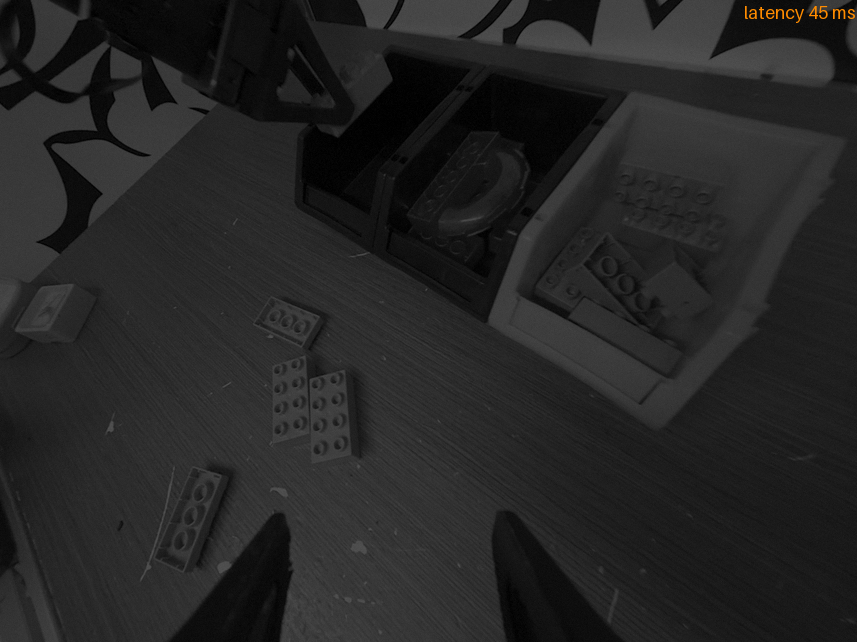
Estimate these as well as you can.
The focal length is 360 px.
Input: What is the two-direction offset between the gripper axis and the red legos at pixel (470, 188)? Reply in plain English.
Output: Correction is 2.7 inches right and 1.8 inches up.
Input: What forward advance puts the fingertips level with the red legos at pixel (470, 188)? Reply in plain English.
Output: About 10.2 inches along the axis.
